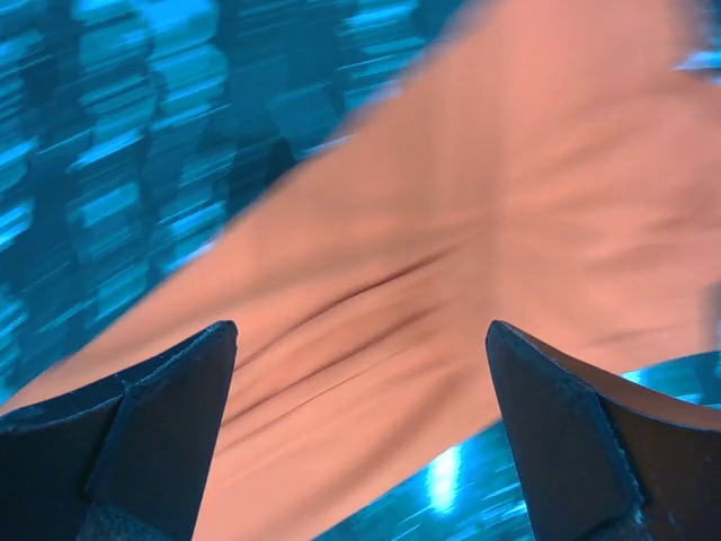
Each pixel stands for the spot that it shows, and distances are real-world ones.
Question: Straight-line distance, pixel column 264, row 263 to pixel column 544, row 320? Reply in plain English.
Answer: Looks like 0.179 m.

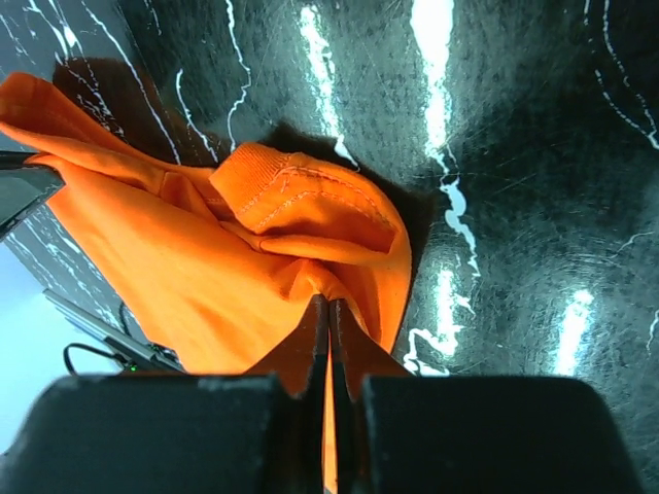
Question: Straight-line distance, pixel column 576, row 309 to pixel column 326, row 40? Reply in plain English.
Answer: Looks like 0.112 m.

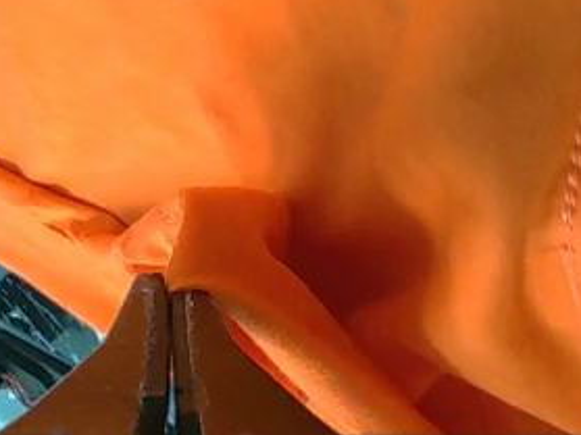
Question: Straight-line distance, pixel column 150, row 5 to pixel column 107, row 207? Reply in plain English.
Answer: Looks like 0.115 m.

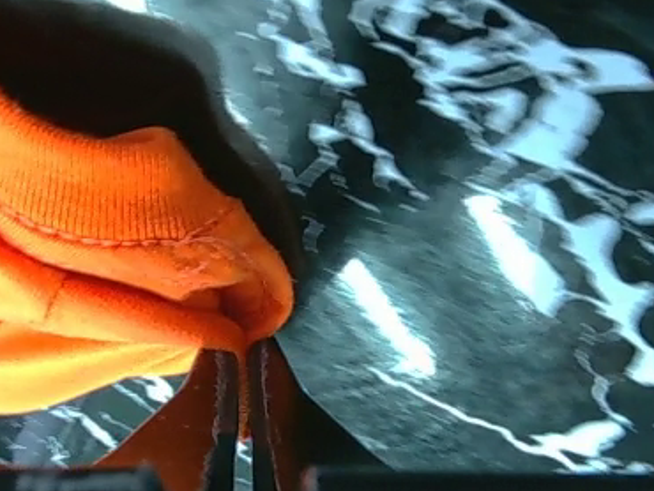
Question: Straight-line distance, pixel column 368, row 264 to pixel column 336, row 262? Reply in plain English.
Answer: Looks like 0.006 m.

